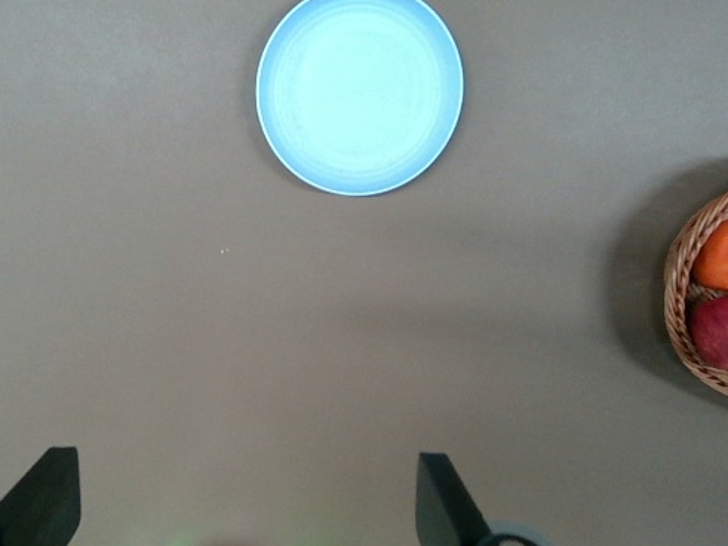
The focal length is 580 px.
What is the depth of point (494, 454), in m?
0.665
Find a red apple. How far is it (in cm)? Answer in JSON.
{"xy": [722, 321], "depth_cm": 52.5}
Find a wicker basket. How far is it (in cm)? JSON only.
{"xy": [676, 298], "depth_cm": 54.7}
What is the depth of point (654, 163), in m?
0.581
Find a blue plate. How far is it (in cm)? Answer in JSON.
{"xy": [361, 80], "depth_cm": 56.7}
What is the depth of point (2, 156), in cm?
61.0
